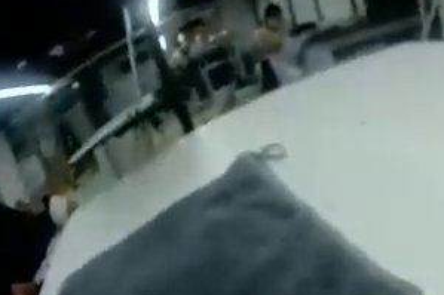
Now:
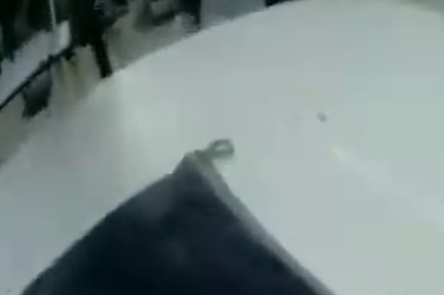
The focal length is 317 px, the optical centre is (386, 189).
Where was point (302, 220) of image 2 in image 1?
[313, 189]
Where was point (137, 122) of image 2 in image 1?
[207, 155]
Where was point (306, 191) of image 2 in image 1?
[323, 172]
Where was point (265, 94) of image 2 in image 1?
[309, 121]
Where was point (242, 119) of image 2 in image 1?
[287, 138]
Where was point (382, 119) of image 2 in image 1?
[402, 118]
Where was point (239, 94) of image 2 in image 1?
[289, 125]
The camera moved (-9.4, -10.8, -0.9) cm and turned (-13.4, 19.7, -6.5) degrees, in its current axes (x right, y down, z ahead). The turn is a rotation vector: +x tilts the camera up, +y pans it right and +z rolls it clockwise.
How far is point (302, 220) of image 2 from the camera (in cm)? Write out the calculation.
In image 1: (313, 189)
Lens distortion: small
Corrected for the turn = (313, 189) rotated by (13.4, -19.7, 6.5) degrees = (183, 90)
Disparity in y = 90 − 220 = -130 px
Pixels from centre = 90 − 189 = -99 px
Depth = (focal length × move down − pixels from centre × move ahead) ÷ disparity = (317 × (-10.8) − (-99) × (-0.9)) ÷ (-130) = (-3423.6 − 89.1) ÷ (-130) = -3512.7 ÷ (-130) = 27.0 cm
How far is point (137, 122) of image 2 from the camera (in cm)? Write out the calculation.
In image 1: (207, 155)
Lens distortion: too large to triangulate
Depth by eye ≈ 34.2 cm
